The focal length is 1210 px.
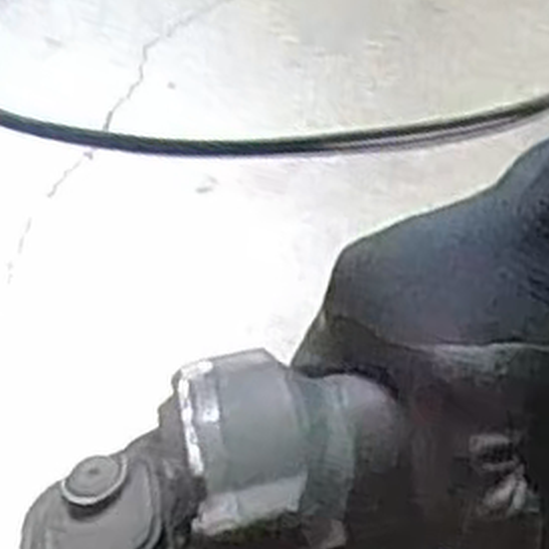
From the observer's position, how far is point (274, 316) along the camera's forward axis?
720mm

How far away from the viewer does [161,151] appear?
2.696 ft

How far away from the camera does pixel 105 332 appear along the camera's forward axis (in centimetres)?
70.1

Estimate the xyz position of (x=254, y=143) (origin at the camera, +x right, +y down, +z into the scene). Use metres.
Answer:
(-0.013, -0.087, 0.820)

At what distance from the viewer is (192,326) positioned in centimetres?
70.9

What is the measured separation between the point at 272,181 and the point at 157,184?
2.90 inches

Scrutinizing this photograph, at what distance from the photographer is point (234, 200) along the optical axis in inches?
30.97

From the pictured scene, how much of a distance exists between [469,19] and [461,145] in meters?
0.184

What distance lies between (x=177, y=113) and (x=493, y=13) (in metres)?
0.268

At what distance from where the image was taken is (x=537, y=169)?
11.79 inches

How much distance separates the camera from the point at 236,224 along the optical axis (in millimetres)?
775

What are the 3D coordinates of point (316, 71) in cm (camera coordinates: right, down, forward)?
(3.2, -14.9, 89.8)

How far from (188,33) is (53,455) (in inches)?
16.56

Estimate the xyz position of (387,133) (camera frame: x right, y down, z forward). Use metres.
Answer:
(0.076, -0.094, 0.816)

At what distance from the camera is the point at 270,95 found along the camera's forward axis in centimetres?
86.5

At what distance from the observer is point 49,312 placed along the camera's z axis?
28.05 inches
